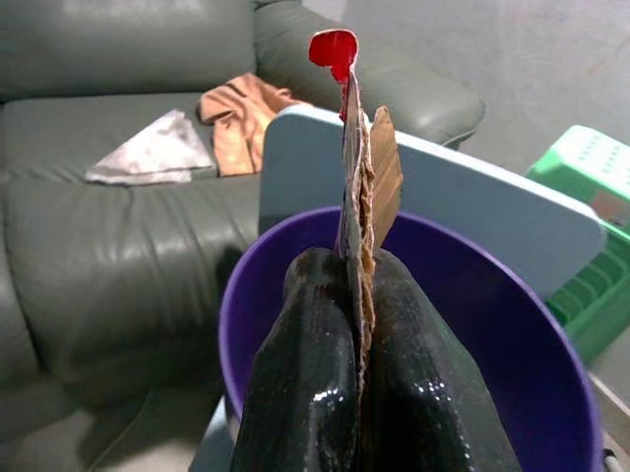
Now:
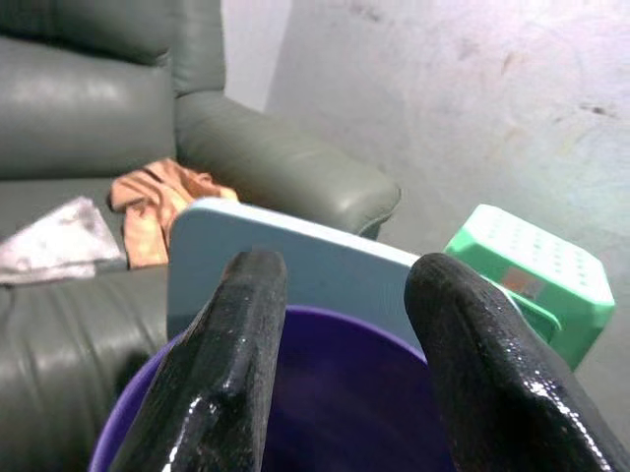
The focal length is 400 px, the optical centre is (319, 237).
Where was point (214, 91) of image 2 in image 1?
[291, 1]
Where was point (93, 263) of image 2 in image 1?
[189, 169]
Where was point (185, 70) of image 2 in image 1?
out of view
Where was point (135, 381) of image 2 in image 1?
[247, 255]
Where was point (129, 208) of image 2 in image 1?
[217, 121]
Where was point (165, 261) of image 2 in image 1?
[251, 170]
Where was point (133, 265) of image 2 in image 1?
[222, 173]
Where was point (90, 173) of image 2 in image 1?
[179, 87]
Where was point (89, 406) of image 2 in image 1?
[195, 287]
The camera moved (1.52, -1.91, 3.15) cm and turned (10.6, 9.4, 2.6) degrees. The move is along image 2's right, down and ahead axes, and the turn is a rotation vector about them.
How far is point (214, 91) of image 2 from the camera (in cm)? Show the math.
In image 1: (291, 1)
Lens distortion: small
With the camera's turn undone = (291, 1) rotated by (-10.6, -9.4, -2.6) degrees = (220, 90)
Parallax in x = 220 - 214 = 6 px, too small to triangulate
Depth: about 100.3 cm
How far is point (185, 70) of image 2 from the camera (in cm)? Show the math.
In image 1: out of view, so can't triangulate
Depth: about 94.4 cm
